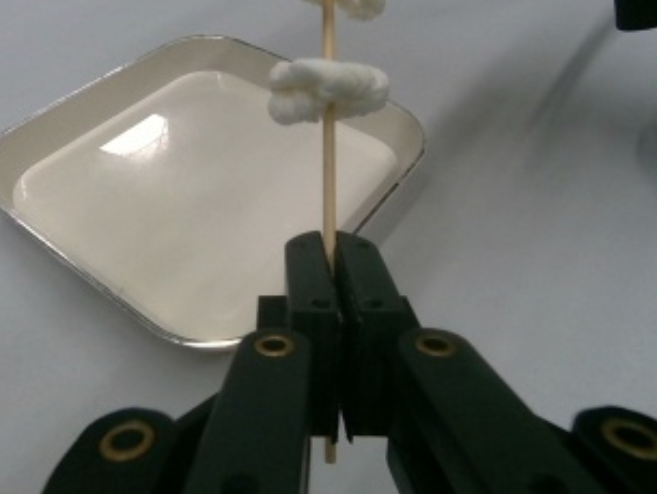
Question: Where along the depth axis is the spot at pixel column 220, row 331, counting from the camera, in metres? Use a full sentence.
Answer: Relative to the camera, the spot at pixel column 220, row 331 sits at a depth of 0.158 meters.

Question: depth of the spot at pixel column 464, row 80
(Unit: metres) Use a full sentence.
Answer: The estimated depth of the spot at pixel column 464, row 80 from the camera is 0.276 meters.

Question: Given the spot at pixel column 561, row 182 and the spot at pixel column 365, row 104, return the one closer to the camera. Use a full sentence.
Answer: Out of the spot at pixel column 561, row 182 and the spot at pixel column 365, row 104, closest to the camera is the spot at pixel column 365, row 104.

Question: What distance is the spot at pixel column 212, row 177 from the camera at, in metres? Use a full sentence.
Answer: Measured from the camera, the spot at pixel column 212, row 177 is 0.204 meters away.

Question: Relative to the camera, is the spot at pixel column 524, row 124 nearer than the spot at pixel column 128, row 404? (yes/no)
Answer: no

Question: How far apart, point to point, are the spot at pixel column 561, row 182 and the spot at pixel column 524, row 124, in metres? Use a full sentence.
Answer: The straight-line distance between the spot at pixel column 561, row 182 and the spot at pixel column 524, row 124 is 0.044 meters.

